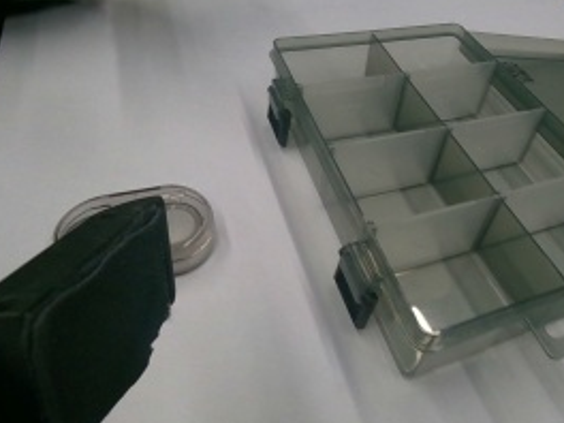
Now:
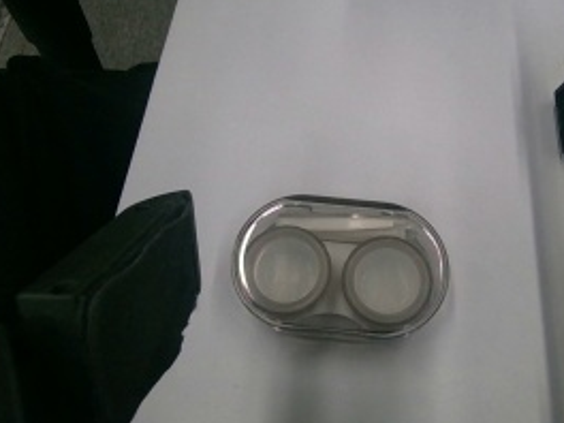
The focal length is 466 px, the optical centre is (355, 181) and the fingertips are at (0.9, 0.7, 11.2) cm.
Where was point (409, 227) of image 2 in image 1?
[180, 195]
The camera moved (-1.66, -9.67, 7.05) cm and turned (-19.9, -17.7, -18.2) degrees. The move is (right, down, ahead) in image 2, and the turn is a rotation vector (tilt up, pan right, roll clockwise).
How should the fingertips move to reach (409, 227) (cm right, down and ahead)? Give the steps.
Same point in image 1: (180, 195)
Lens distortion: small
Corrected for the turn = (180, 195) rotated by (19.9, 17.7, 18.2) degrees = (355, 0)
Disparity in y = 0 − 227 = -227 px
Pixels from centre = 0 − 181 = -181 px
Depth = (focal length × move down − pixels from centre × move ahead) / disparity = (466 × (-9.67) − (-181) × 7.05) / (-227) = (-4506.22 − (-1276.05)) / (-227) = -3230.17 / (-227) = 14.2 cm
Right of the camera = (x − centre x) × depth / focal length = (409 − 355) × 14.2 / 466 = 1.6 cm
Down from the camera = (y − centre y) × depth / focal length = (227 − 181) × 14.2 / 466 = 1.4 cm
Offset = (right, down, depth) − fingertips = (1.6, 1.4, 14.2) − (0.9, 0.7, 11.2) = (0.7, 0.7, 3.0) cm
Would closing now pinch that exact spot? no
